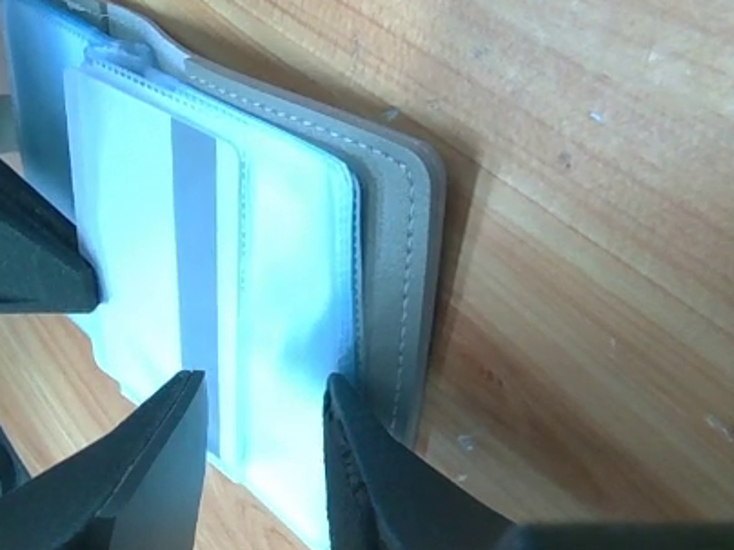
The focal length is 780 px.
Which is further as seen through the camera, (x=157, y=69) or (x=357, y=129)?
(x=157, y=69)

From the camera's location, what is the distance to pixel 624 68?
0.313 feet

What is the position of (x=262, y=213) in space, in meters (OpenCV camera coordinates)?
(-0.019, -0.011, 0.138)

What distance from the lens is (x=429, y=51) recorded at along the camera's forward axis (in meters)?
0.12

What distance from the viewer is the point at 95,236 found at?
18.0cm

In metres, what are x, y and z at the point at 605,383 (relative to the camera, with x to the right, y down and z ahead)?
(0.033, 0.015, 0.111)

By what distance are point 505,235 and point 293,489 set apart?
82mm

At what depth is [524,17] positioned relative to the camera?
0.337 feet

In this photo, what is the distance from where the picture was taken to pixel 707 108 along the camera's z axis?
0.09 m

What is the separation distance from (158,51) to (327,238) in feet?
0.21

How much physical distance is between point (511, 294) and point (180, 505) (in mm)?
58

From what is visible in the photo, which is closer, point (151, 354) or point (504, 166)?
point (504, 166)

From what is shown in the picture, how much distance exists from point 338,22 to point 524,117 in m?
0.04

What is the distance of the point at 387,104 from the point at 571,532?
3.86 inches

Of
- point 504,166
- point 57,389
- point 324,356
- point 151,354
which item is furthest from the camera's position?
point 57,389

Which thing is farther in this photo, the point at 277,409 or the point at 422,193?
the point at 277,409

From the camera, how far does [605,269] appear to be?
0.345 feet

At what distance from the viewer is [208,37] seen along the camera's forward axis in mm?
153

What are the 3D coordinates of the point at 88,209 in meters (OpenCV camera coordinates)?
(-0.066, -0.015, 0.178)

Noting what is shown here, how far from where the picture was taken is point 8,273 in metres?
0.18

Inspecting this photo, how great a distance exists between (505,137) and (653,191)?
22 millimetres

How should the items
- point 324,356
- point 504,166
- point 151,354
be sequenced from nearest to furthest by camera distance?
point 504,166 < point 324,356 < point 151,354

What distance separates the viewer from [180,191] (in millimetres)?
151
